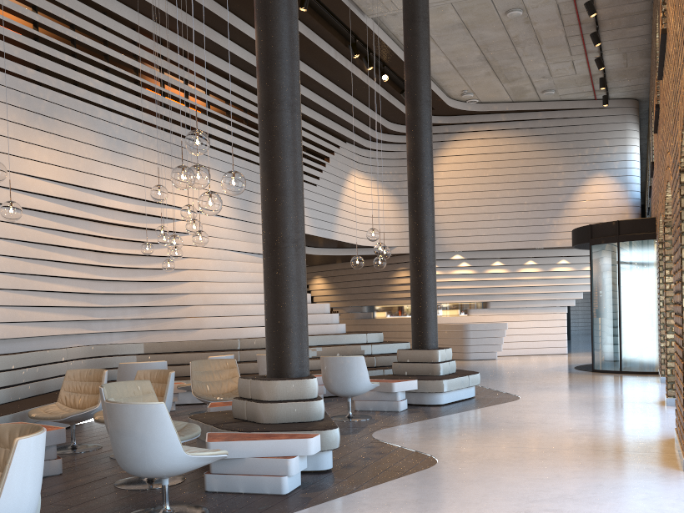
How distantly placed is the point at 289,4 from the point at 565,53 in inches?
380

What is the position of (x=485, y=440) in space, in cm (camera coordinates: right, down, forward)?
(136, 174, 679)

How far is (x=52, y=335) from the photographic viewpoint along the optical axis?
976cm

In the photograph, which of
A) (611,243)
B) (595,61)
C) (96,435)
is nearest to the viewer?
(96,435)

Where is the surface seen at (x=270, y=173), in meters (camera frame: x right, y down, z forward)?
(-0.60, -0.69, 6.35)

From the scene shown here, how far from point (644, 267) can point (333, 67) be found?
6677mm

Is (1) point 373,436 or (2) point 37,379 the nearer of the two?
(1) point 373,436

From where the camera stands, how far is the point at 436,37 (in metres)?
13.6

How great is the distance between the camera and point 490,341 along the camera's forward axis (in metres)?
18.0

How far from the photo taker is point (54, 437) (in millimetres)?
5906

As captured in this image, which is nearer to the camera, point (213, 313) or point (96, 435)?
point (96, 435)

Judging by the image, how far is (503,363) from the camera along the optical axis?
1665 cm

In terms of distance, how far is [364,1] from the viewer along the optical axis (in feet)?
38.4

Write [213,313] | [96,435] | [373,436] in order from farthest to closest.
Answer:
[213,313] > [96,435] > [373,436]

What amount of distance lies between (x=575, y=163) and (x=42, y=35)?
1285 cm

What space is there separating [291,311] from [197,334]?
208 inches

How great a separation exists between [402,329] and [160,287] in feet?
32.5

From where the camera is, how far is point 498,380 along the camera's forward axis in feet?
41.2

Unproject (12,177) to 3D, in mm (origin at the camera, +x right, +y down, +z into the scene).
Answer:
(-3556, -843, 8105)

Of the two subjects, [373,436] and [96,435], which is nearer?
[373,436]

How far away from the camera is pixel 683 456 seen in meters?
5.34

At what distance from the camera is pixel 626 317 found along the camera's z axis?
13.2 metres

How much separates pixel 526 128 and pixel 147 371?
13.4 metres
